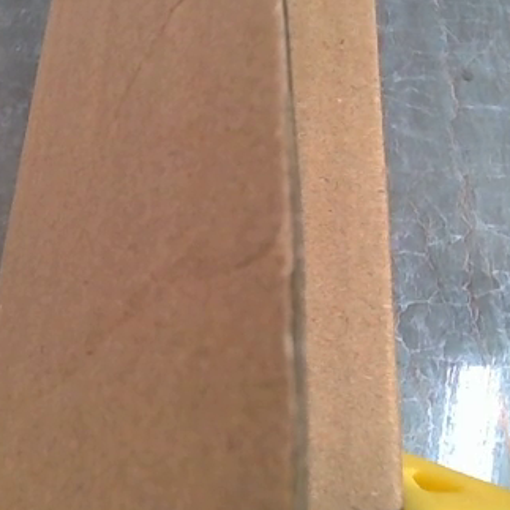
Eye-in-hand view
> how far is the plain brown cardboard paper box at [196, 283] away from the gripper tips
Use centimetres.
approx. 4.3 cm
